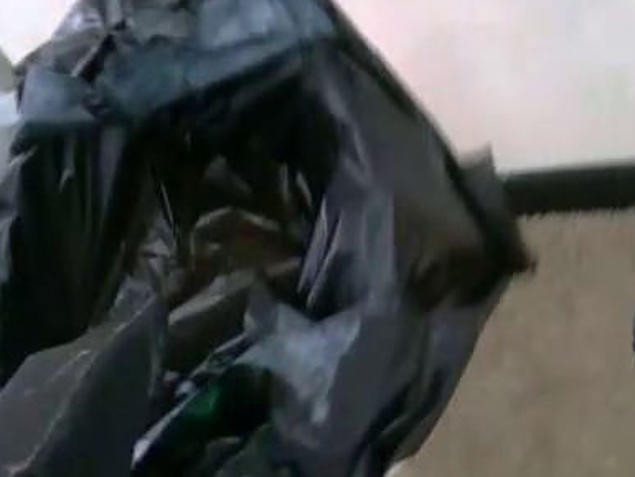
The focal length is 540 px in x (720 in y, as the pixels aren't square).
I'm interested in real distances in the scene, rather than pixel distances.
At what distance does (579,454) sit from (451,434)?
0.123m

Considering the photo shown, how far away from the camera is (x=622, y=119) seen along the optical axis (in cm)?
51.2

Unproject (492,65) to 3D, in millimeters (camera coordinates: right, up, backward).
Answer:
(166, 122, -512)

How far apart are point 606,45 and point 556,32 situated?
0.142 feet

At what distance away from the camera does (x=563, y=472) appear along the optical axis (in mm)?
482

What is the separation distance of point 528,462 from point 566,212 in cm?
23.0

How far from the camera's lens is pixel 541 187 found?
599 mm

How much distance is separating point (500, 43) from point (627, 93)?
0.124 metres

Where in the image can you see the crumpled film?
(243, 268)

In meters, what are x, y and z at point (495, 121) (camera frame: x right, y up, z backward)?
(0.185, 0.090, -0.556)

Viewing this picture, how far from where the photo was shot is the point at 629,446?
1.546ft

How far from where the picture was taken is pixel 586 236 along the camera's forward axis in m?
0.588

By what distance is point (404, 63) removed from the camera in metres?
0.536

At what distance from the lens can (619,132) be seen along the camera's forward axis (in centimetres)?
52.3

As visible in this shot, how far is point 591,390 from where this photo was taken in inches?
20.02
